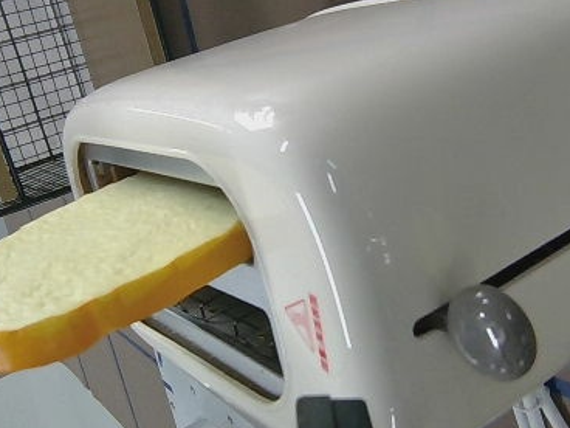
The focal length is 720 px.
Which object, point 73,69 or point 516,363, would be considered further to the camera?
point 73,69

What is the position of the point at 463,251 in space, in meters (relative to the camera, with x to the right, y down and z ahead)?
(0.048, 0.010, 0.194)

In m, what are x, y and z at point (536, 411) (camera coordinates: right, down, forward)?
(0.128, 0.101, 0.373)

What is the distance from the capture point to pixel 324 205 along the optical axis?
7.27 inches

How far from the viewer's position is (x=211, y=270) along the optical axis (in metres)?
0.229

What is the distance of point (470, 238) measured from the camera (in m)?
0.195

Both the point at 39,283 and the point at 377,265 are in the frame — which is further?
the point at 39,283

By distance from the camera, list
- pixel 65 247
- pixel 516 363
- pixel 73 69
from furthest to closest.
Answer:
pixel 73 69 → pixel 65 247 → pixel 516 363

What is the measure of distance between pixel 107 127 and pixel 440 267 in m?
0.146

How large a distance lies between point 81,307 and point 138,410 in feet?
3.036

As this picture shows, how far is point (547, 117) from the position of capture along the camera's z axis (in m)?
0.212

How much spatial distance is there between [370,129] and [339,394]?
0.240ft

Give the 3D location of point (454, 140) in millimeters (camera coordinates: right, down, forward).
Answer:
(46, -20, 197)

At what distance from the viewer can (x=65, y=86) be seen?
2.293ft

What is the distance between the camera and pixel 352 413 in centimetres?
15.0

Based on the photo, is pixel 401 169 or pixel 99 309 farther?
pixel 99 309

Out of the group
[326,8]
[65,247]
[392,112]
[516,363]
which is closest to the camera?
[516,363]

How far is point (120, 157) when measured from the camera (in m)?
0.293

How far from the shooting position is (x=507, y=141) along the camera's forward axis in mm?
204

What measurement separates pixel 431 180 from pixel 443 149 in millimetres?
10

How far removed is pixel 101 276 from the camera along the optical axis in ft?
0.736

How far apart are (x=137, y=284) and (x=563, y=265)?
0.128 meters

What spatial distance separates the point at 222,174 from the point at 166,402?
0.791 metres
